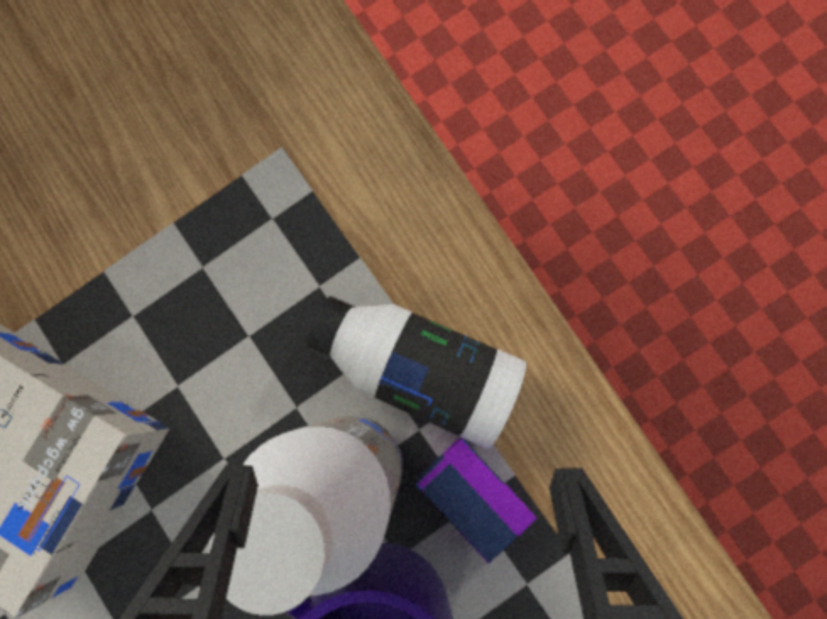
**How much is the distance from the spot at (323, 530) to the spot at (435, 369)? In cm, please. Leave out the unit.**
12.7

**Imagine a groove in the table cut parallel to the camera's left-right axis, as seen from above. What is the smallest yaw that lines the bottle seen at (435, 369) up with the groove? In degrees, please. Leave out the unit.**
24

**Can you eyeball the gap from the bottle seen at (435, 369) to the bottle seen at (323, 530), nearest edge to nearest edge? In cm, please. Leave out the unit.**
1.2

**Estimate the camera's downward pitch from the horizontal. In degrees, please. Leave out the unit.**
82

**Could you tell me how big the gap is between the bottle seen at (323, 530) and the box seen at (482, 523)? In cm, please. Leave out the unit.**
0.8

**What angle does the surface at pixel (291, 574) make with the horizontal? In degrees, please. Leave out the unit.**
0

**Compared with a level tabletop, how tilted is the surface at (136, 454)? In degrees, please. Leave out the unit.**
90

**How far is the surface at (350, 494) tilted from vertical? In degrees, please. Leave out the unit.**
24

